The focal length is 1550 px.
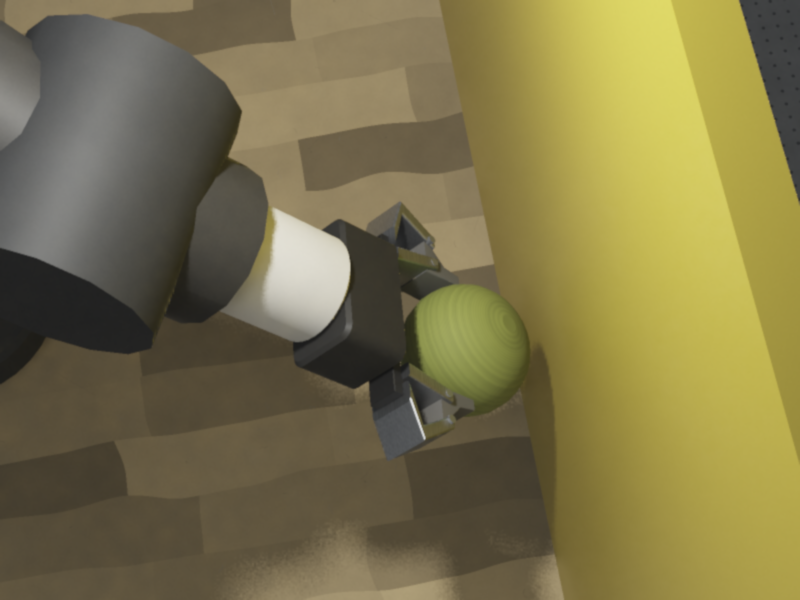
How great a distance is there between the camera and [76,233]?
62.8 centimetres

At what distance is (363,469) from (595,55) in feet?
1.490

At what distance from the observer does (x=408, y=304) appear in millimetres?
1030

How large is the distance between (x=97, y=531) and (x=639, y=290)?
50.6 centimetres

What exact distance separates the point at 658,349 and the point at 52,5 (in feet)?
2.297

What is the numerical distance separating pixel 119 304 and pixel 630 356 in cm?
21.0

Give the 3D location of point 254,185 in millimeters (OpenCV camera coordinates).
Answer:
(-67, -52, 709)

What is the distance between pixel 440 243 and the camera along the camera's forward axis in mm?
1047

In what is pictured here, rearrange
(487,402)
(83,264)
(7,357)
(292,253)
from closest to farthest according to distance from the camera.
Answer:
(83,264) < (292,253) < (487,402) < (7,357)

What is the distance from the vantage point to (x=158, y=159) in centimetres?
65.3

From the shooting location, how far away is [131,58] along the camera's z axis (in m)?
0.655

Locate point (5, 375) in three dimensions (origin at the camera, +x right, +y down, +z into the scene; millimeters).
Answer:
(-255, 49, 1003)

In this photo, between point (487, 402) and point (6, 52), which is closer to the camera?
point (6, 52)

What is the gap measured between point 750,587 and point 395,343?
0.306m

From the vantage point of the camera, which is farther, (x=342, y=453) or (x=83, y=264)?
(x=342, y=453)

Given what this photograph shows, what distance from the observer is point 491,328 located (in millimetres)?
799

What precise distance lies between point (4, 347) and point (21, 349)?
0.50 inches

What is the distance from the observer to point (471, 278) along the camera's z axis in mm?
1037

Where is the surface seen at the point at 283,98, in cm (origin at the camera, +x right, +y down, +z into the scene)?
(-8.2, -14.2, 109.2)

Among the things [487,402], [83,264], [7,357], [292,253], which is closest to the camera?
[83,264]

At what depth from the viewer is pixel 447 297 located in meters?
0.809

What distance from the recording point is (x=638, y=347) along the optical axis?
1.963ft

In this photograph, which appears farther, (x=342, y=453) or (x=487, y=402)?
(x=342, y=453)
